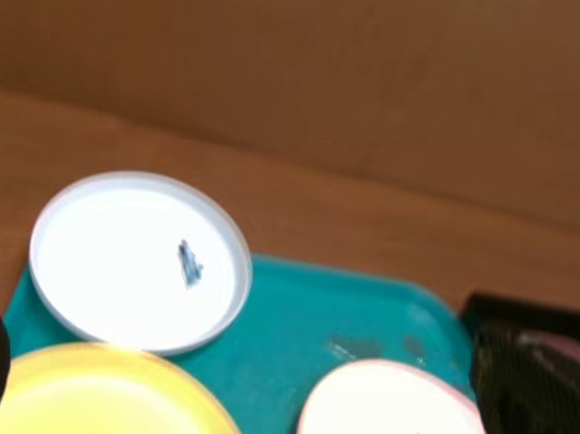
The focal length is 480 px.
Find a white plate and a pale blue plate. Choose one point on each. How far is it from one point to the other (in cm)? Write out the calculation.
White plate: at (386, 403), depth ≈ 38.8 cm
Pale blue plate: at (142, 261), depth ≈ 42.5 cm
Difference in the image plane ≈ 23.4 cm
Depth difference = 42.5 - 38.8 = 3.7 cm
Straight-line distance = √(difference in the image plane² + depth difference²) = √(23.4² + 3.7²) = 23.7 cm
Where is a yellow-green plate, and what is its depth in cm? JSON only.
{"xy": [108, 397], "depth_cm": 31.8}
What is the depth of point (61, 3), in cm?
58.0
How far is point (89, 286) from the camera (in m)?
0.39
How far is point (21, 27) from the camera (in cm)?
59.8
